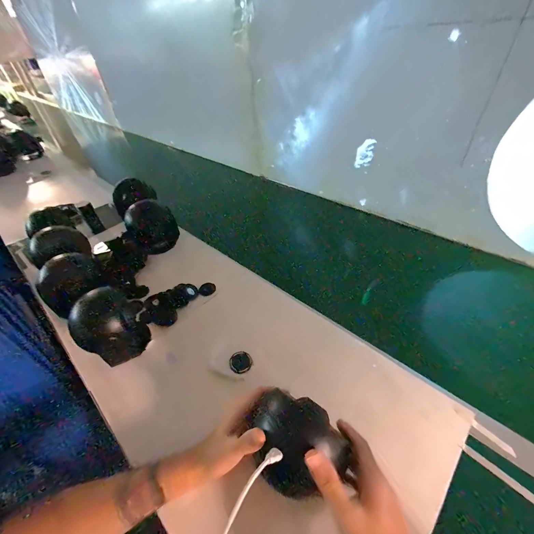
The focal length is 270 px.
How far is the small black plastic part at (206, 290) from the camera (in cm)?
60.2
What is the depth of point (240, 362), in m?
0.463
